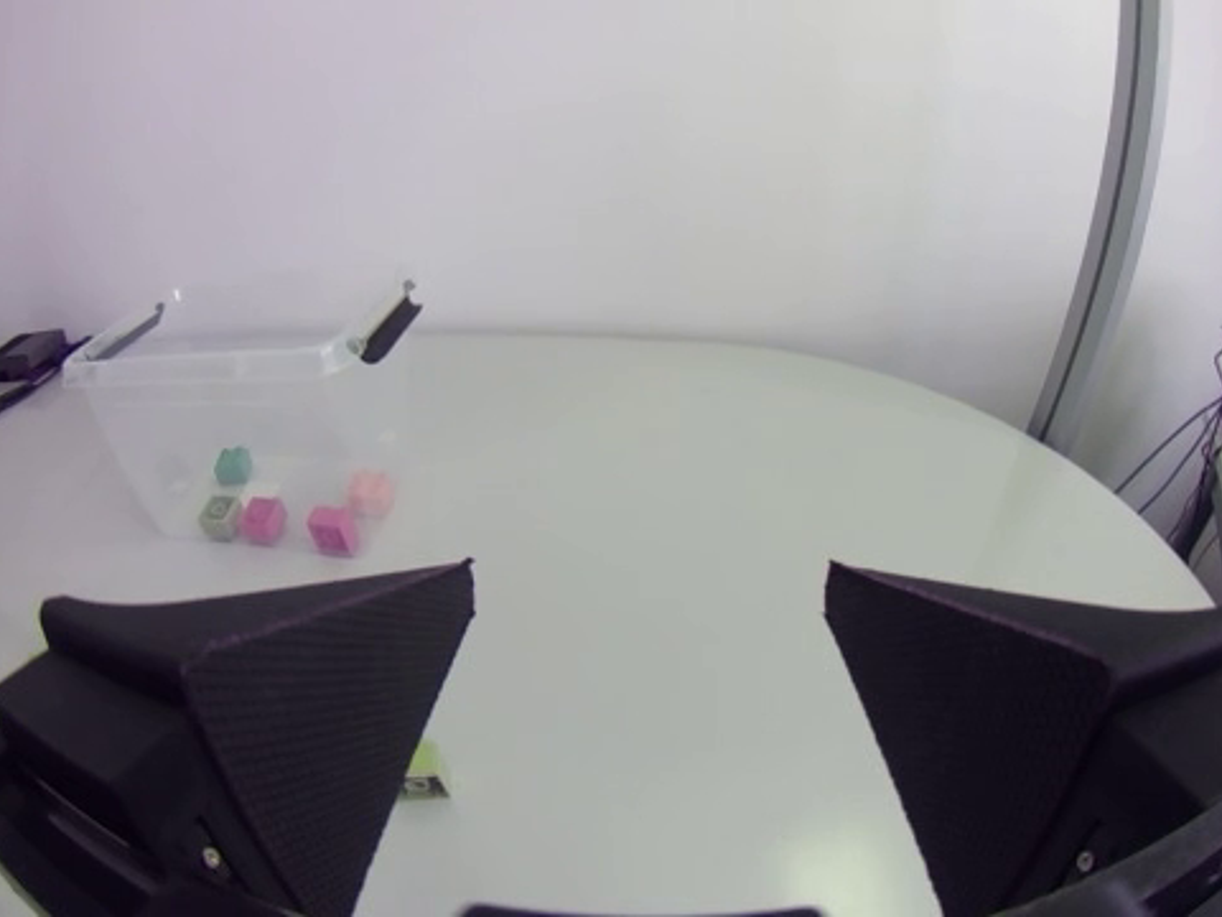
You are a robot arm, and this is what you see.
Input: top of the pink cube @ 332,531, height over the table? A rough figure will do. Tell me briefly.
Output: The top of the pink cube @ 332,531 is 0.04m above the table.
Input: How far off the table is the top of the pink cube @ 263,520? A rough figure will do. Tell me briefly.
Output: The top of the pink cube @ 263,520 is 0.05m above the table.
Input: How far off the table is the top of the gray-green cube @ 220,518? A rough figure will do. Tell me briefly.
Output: Measured up from the table, the highest point of the gray-green cube @ 220,518 is at 0.05m.
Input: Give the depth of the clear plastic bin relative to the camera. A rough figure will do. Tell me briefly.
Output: The depth of the clear plastic bin is 0.29m.
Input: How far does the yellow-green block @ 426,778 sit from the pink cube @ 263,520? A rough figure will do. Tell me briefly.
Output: Measured in 3D, the distance from the pink cube @ 263,520 to the yellow-green block @ 426,778 is 0.25m.
